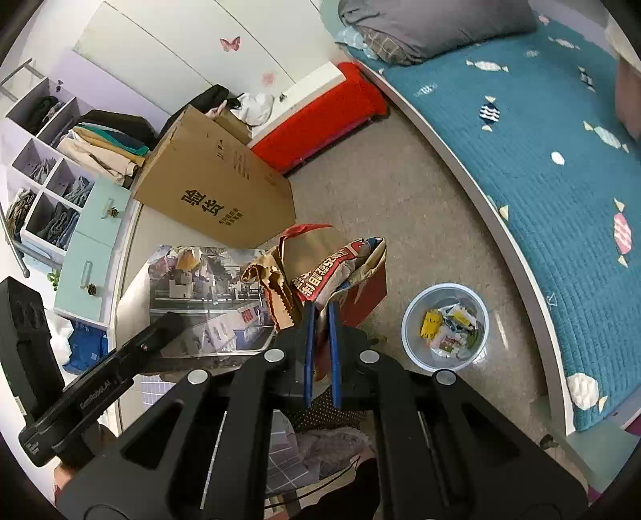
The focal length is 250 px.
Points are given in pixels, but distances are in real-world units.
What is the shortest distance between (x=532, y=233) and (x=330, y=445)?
0.701m

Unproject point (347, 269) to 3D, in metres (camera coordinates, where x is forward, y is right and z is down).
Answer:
(0.132, 0.013, 0.012)

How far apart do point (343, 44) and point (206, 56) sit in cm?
81.9

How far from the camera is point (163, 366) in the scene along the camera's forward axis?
132 mm

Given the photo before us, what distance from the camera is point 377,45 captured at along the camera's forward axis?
72.7cm

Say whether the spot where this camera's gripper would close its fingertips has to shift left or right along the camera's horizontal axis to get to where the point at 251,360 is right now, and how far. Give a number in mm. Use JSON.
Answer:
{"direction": "left", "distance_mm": 25}

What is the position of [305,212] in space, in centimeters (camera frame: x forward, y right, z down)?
(139.6, -10.4, -19.8)

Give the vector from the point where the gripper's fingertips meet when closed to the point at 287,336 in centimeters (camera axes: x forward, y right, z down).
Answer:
(-3.6, -1.5, -0.1)

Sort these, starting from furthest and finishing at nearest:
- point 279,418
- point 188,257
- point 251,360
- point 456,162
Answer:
point 456,162 → point 279,418 → point 188,257 → point 251,360

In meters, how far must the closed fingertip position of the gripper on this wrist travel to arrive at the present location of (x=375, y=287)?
0.040

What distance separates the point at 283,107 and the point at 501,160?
118.7 centimetres

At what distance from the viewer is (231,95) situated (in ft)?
4.150

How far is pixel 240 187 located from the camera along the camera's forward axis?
1125 mm

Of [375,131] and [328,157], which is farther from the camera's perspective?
[328,157]

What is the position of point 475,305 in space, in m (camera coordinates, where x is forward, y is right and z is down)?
(0.578, 0.421, 0.161)

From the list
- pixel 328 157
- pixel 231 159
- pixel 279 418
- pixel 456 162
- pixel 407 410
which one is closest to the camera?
pixel 407 410

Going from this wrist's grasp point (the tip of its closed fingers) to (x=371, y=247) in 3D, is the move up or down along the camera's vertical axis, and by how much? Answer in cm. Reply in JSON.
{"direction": "up", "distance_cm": 3.6}

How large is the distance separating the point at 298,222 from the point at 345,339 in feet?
4.338

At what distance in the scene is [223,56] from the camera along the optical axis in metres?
1.053

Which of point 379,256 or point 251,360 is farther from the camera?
point 379,256

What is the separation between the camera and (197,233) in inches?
51.25

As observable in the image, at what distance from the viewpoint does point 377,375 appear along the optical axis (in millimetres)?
70

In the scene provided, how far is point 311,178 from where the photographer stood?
1470 mm

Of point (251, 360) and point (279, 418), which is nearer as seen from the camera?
point (251, 360)

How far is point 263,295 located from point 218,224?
1216 millimetres

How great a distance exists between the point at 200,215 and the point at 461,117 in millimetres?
1236

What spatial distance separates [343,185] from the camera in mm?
1309
